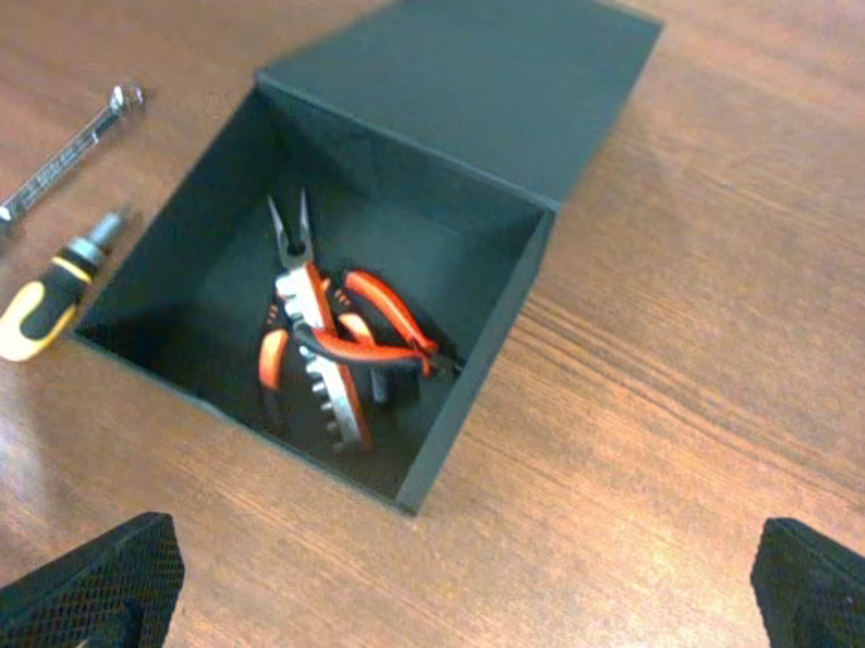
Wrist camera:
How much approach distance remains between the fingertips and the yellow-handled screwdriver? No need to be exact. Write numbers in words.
twenty-seven centimetres
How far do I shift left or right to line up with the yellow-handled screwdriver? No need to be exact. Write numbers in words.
twenty-six centimetres to the left
